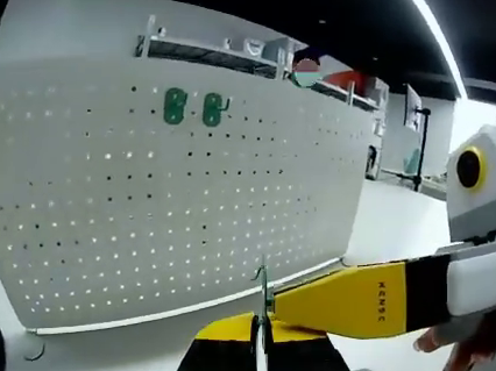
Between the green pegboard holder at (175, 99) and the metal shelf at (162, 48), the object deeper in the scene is the metal shelf.
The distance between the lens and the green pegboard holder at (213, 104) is 29.7 centimeters.
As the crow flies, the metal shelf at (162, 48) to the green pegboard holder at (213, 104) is 234.0 centimeters.
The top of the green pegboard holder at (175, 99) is 33.4 centimeters above the table.
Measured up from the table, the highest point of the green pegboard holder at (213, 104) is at 33.1 centimeters.
